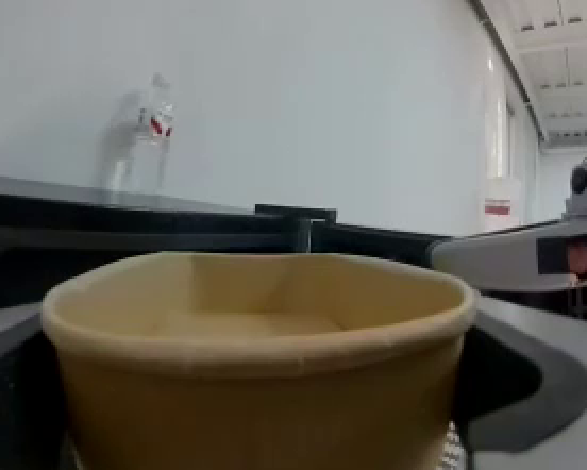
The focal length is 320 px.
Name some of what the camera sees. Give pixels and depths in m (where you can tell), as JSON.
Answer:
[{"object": "water bottle", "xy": [156, 122]}, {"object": "black mini fridge", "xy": [98, 239], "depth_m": 0.213}, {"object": "tan paper container", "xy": [260, 373]}]

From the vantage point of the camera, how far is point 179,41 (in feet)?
1.885

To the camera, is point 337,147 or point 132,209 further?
point 337,147

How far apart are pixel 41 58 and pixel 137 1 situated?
0.235 meters

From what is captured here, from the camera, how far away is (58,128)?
45.0 centimetres

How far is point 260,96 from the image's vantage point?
0.764m

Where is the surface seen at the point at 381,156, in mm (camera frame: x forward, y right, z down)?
(1235, 354, -300)

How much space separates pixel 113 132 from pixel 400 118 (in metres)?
1.186

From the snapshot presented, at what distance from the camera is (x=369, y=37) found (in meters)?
1.088

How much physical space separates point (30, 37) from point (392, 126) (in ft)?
4.155

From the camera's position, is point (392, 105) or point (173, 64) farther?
point (392, 105)

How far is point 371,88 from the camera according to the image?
3.708 feet

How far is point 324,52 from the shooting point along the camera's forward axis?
91.2cm

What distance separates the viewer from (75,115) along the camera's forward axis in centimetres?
46.6

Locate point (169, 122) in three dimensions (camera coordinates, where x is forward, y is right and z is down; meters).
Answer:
(0.532, -0.228, -0.201)

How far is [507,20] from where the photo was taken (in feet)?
8.026

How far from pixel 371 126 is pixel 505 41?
2706 millimetres

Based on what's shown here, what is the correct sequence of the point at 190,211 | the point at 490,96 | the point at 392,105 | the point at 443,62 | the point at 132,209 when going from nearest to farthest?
1. the point at 132,209
2. the point at 190,211
3. the point at 392,105
4. the point at 443,62
5. the point at 490,96
